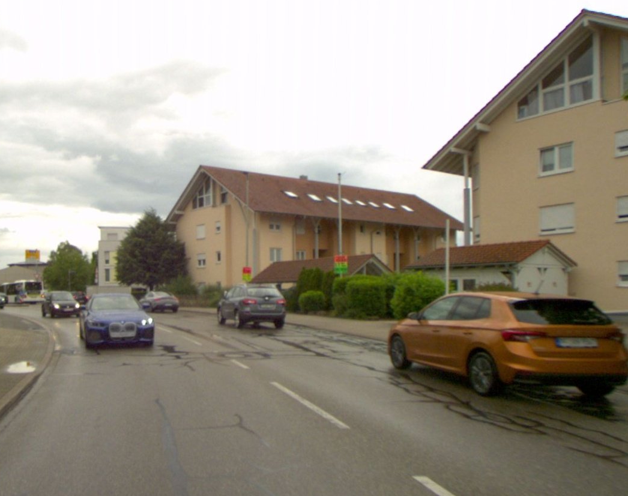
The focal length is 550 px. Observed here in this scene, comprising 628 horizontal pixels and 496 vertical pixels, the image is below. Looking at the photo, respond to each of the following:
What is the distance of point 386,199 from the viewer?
65123mm

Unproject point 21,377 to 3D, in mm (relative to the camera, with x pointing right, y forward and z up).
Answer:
(-5468, 9140, -2412)

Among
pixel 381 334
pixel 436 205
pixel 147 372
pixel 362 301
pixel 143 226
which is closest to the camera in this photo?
pixel 147 372

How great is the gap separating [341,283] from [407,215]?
3579cm

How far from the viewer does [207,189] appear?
170ft

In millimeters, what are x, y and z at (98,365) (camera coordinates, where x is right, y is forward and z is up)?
(-4623, 10906, -2530)

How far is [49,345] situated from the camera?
1440 centimetres

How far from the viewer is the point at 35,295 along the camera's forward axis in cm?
5833

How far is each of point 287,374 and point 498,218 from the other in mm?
23080

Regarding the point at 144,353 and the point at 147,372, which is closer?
the point at 147,372

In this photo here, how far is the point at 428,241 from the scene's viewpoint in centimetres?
6530

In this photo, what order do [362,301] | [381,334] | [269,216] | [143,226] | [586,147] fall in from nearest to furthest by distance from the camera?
[381,334] < [362,301] < [586,147] < [269,216] < [143,226]

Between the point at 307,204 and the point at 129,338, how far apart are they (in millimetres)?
39354

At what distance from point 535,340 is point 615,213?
2283 cm

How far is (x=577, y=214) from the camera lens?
29094mm

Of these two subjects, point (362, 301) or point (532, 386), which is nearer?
point (532, 386)

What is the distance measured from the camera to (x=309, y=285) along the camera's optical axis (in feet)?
105

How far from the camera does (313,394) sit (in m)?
8.54

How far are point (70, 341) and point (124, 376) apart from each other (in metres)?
7.58

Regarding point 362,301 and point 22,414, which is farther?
point 362,301

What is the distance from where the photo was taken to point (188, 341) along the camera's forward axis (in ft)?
51.9

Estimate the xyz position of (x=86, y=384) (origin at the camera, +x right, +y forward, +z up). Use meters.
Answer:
(-4.00, 8.89, -2.40)

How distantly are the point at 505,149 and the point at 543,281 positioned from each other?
7.90 meters
